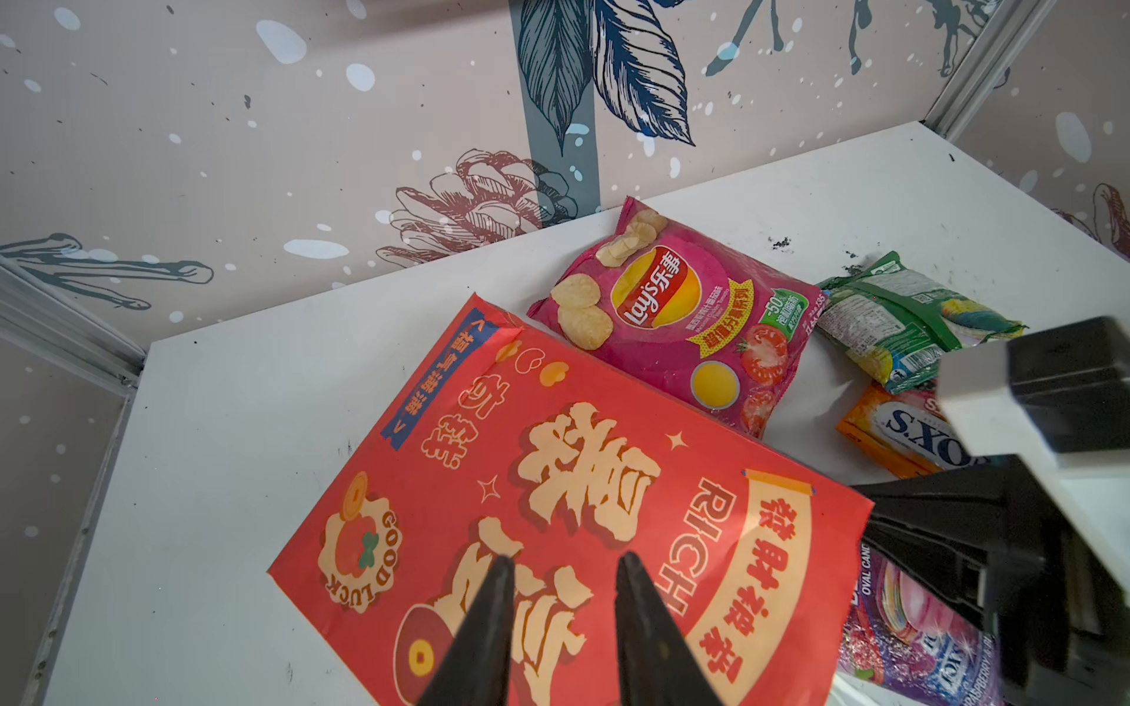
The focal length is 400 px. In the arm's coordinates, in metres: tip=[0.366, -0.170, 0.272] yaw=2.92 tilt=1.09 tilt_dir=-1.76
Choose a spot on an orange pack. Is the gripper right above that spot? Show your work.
Orange pack: at (887, 434)
Where the gripper would land: (575, 615)
Offset right in the image ≈ 0.271 m
Offset up in the image ≈ 0.126 m
Image right, in the arm's axes = (cos(yaw), sin(yaw)) = (cos(2.92), sin(2.92)) = (-0.976, 0.220)
Image up, in the arm's axes = (-sin(yaw), cos(yaw)) = (-0.220, -0.976)
Move = offset right × image right + offset up × image up = 0.271 × (-0.976, 0.220) + 0.126 × (-0.220, -0.976) = (-0.292, -0.063) m
Target = tip + move = (0.366, -0.170) + (-0.292, -0.063) = (0.074, -0.233) m
Distance to move = √((-0.292)² + (-0.063)²) = 0.299 m
Lined up (within 0.02 m)? 0.299 ≥ 0.02, so no
